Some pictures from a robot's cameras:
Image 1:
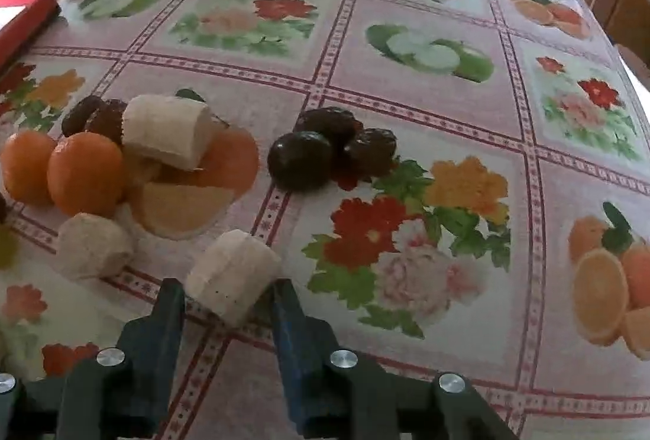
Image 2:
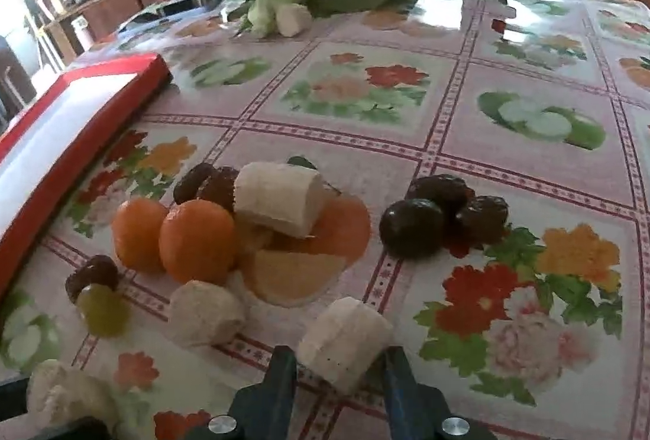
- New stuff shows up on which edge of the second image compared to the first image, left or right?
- left
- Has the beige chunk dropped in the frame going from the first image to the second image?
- yes
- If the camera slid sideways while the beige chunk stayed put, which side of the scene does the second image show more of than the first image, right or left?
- left
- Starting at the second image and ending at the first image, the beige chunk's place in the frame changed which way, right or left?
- left
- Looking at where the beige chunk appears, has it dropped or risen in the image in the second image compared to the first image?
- dropped
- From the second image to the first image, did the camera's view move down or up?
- down
